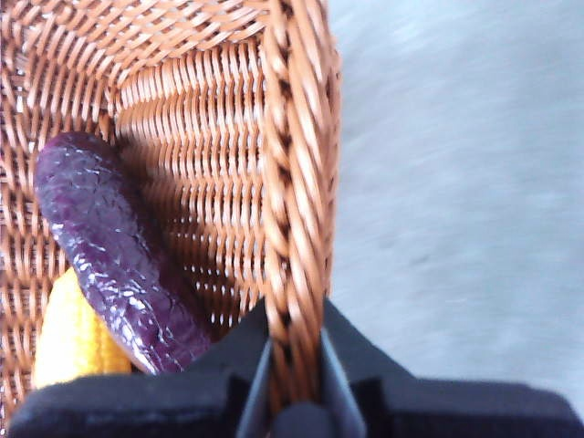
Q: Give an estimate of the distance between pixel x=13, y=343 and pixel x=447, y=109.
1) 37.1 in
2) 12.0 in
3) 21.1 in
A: 2
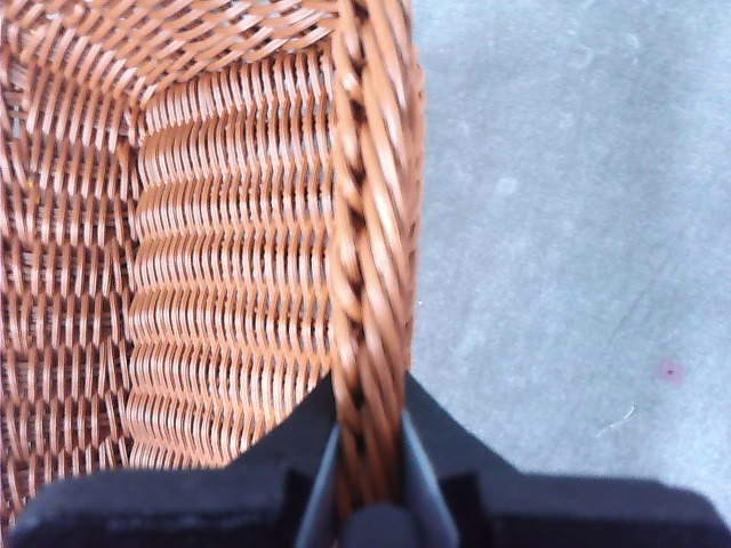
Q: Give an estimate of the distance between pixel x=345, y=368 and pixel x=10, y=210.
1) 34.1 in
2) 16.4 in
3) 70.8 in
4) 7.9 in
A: 4
